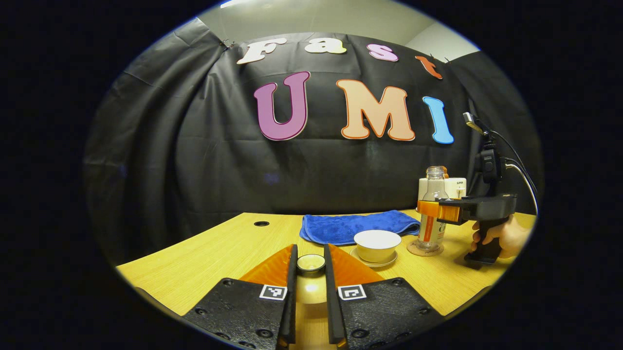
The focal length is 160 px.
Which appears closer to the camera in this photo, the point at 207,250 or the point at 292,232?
the point at 207,250

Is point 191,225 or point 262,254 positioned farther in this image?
point 191,225

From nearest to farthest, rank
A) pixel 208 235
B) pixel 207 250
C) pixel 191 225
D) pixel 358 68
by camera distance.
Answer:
pixel 207 250 < pixel 208 235 < pixel 191 225 < pixel 358 68

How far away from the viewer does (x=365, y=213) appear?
61.6 centimetres

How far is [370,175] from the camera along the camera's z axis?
587 millimetres

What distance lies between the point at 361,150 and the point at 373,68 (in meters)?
0.515

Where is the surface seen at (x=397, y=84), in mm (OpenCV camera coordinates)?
(425, -518, 538)

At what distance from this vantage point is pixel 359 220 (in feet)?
1.376

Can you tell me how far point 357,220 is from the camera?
0.425 m

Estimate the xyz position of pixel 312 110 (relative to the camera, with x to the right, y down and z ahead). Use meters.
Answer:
(0.008, -0.312, 0.571)

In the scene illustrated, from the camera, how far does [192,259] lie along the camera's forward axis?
0.204m

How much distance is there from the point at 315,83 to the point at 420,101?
0.519 meters

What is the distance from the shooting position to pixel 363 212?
0.616 m

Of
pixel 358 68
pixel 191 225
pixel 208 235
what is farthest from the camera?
pixel 358 68

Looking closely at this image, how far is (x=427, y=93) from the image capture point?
52.3 centimetres

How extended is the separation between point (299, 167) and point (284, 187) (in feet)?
0.364

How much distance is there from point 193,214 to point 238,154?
362mm

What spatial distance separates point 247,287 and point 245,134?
66.7cm

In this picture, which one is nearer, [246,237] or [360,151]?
[246,237]

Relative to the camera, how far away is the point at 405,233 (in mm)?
337

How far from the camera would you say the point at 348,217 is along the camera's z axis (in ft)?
1.558

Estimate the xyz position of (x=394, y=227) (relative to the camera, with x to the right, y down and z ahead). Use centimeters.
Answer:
(23.0, 15.1, 36.1)

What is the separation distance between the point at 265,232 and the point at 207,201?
0.339 metres
